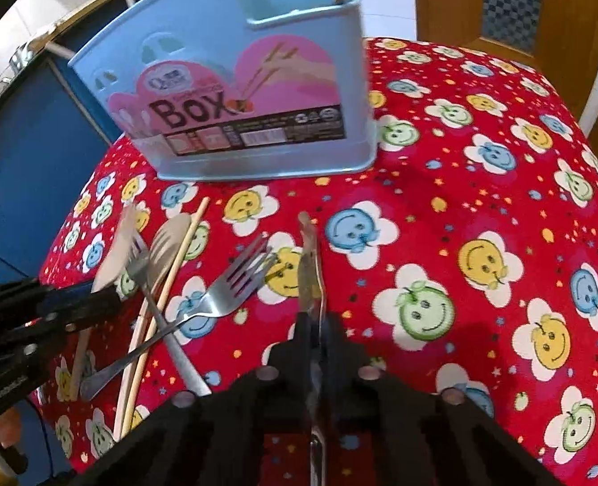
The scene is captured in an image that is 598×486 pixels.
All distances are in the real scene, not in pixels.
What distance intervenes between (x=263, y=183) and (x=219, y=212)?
0.119 ft

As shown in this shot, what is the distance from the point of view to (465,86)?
0.20 meters

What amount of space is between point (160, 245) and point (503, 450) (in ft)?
0.68

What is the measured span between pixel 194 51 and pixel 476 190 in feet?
0.57

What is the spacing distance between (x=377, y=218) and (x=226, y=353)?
109 millimetres

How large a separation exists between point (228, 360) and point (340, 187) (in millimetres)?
118

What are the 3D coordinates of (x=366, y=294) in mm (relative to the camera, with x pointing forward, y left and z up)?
(128, -32, -25)

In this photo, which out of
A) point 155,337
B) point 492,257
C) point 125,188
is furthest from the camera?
point 125,188

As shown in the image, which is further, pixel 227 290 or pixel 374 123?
pixel 374 123

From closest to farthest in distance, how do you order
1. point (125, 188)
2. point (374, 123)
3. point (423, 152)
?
point (423, 152) < point (374, 123) < point (125, 188)

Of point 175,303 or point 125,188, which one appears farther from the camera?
point 125,188

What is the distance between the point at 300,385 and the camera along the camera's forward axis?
73 millimetres

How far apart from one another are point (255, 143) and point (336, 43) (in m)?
0.08

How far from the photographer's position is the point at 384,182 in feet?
0.52

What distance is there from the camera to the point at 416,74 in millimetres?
219

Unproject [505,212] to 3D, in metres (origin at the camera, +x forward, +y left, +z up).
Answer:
(0.126, -0.120, 0.019)

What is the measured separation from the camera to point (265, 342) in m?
0.13

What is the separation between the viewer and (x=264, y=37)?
0.10m

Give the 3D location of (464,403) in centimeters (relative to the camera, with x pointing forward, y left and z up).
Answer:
(5.7, -4.7, -4.6)

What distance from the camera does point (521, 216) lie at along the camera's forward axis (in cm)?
12.2

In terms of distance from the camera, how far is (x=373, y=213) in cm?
14.9

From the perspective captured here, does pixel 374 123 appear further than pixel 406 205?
Yes

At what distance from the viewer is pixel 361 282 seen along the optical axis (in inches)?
5.17
